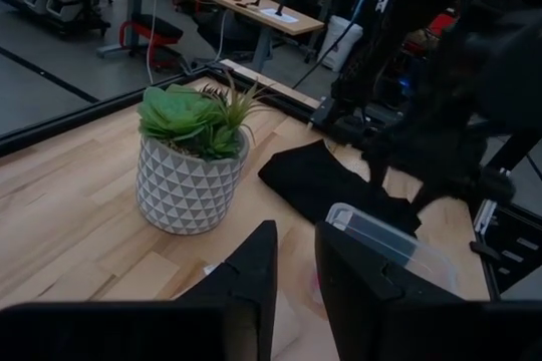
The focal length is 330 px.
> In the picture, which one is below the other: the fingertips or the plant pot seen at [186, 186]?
In the picture, the fingertips are below the plant pot seen at [186, 186].
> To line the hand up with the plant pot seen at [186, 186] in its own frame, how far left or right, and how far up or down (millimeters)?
In the gripper's frame, pointing the fingers straight at the plant pot seen at [186, 186] calls for a shift of 106 millimeters left and 77 millimeters down.
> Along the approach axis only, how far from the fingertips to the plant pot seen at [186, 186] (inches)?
Roughly 10.2 inches.
